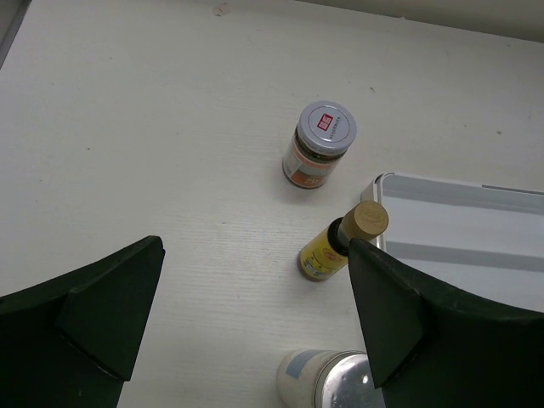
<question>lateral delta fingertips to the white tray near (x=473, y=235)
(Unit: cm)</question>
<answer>From here, 27 cm right.</answer>
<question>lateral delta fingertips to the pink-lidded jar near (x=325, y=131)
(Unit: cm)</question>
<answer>From here, 7 cm right.</answer>
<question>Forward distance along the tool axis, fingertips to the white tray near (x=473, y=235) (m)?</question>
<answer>Roughly 0.16 m.</answer>
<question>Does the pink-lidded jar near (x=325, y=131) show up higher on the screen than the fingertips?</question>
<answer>Yes.</answer>
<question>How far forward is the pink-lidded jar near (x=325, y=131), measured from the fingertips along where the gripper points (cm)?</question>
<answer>20 cm from the fingertips.</answer>
